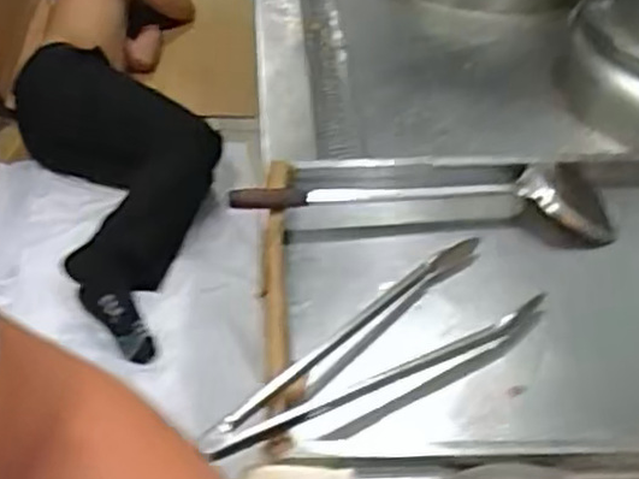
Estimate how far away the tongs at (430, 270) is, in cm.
78.6
